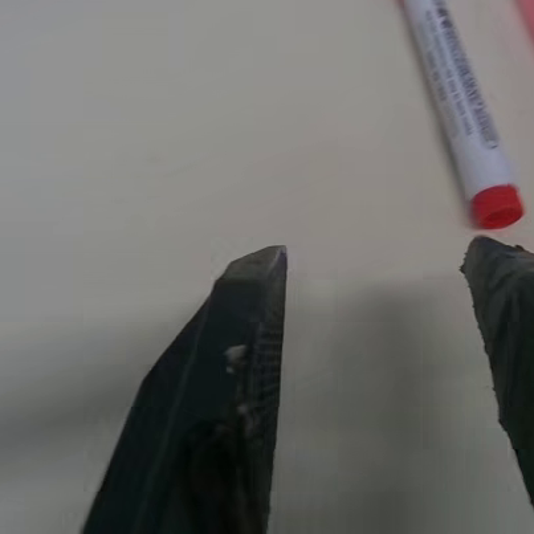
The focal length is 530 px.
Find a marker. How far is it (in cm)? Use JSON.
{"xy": [492, 196], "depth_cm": 13.5}
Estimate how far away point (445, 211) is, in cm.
14.4
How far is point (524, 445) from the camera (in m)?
0.077
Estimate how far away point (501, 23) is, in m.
0.189
